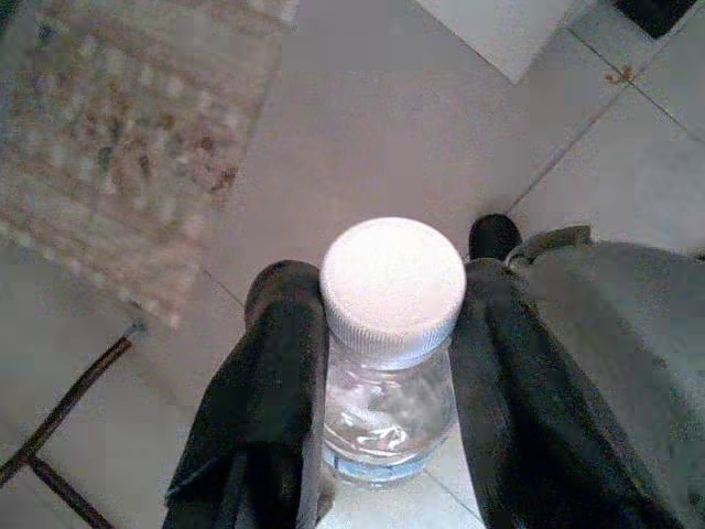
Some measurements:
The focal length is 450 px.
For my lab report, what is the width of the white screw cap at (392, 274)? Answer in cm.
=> about 2.9 cm
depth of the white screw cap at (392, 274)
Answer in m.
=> about 0.087 m
